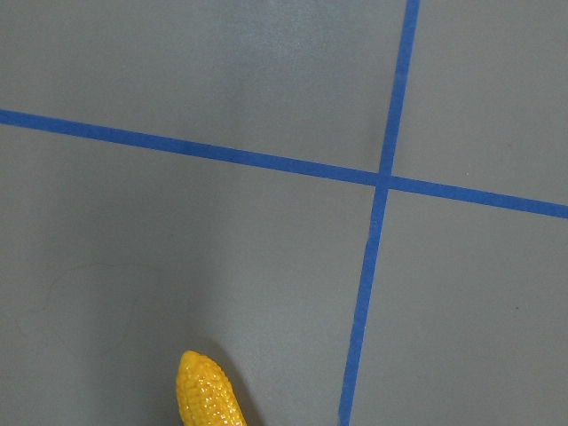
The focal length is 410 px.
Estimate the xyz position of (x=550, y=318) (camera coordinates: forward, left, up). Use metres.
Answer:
(0.322, -0.211, -0.084)

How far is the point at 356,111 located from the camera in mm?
303

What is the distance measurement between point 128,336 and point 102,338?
0.018m

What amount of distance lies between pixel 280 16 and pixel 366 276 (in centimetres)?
20.2

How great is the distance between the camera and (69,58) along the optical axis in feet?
0.944

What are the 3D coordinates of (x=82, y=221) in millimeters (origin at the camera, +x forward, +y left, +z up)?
(293, 144, -7)

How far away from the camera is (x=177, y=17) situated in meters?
0.292

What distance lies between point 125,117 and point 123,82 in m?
0.025

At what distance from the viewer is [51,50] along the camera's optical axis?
0.287 m

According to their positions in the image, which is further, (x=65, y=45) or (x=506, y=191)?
(x=506, y=191)

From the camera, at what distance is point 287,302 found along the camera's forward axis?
306mm

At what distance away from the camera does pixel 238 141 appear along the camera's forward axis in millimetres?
299

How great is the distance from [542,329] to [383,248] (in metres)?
0.145

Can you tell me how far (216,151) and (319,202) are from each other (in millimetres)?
84

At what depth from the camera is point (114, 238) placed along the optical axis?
0.295m

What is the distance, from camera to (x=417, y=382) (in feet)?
1.040

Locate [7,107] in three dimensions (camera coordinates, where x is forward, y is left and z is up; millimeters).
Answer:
(286, 194, 73)

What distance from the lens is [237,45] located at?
0.295 metres

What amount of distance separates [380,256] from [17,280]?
0.265m
